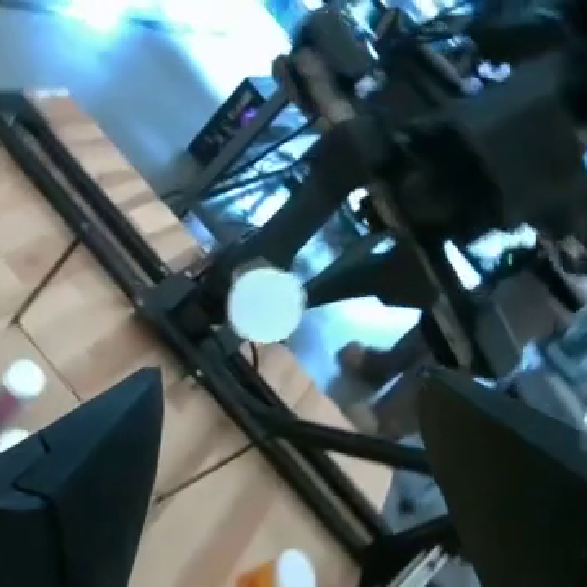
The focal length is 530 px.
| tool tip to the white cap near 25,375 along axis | 23.3 centimeters |
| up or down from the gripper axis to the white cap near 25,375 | down |
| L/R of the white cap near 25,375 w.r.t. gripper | left |
